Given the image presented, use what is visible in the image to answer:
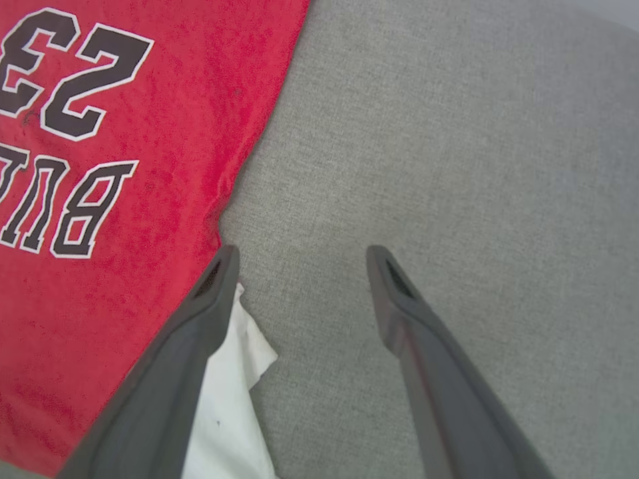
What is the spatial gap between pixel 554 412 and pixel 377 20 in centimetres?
29.2

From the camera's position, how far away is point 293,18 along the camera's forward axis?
219 millimetres

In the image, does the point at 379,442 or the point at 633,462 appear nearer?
the point at 379,442

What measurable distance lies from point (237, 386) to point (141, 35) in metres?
0.234

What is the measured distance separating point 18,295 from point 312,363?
0.600ft

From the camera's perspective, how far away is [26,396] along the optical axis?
176mm

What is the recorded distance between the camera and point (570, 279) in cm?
22.3

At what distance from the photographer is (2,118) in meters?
0.190

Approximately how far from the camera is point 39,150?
7.44 inches

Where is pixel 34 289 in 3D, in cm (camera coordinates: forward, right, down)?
(18.1, -17.1, 3.0)

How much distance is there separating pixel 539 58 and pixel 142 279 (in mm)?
320

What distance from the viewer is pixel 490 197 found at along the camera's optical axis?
0.726 feet

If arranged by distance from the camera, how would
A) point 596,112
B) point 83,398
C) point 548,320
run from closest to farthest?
point 83,398 < point 548,320 < point 596,112

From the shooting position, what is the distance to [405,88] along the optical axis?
225 mm

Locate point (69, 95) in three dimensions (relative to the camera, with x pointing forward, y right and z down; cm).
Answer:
(19.5, -16.2, -9.4)

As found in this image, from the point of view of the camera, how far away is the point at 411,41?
23.3cm

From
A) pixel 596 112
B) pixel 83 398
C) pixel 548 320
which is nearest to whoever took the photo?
pixel 83 398

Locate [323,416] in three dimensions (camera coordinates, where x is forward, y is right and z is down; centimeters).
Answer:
(19.6, 0.2, 10.6)

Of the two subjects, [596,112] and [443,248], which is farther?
[596,112]

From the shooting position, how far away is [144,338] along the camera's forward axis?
18.5 cm

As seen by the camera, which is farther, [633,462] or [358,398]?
[633,462]

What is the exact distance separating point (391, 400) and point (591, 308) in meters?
0.150

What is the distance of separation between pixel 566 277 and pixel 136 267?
0.910 feet
